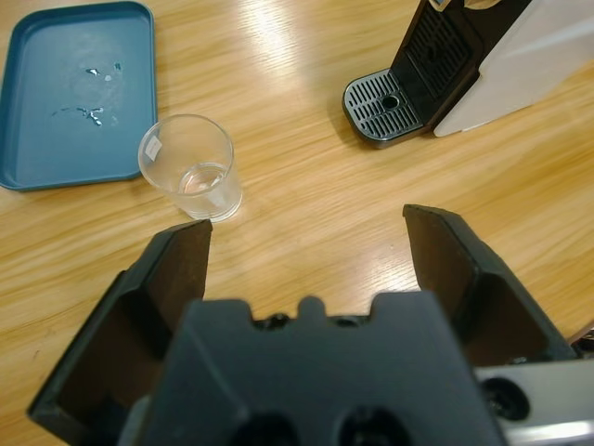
> What distance separates the point at column 511, row 55 from the camera, in inches?
8.5
> What distance separates the point at column 258, row 312 from the camera, in inches?
10.9
> What distance separates the point at column 382, row 40 from the camera, in inches?
14.4
> What distance separates the point at column 521, row 232 from the camera, in inches?
12.8
> What distance separates the point at column 543, row 172 from the camera, in inches?
13.6
> What distance separates the point at column 486, row 318 from the camera, in inches?
3.1
> distance the point at column 486, row 318 and the point at column 511, row 55
Use inches.
9.8
> Determine whether the point at column 322, row 203 is positioned at a distance of less than 7 inches from the camera. True or false?
false
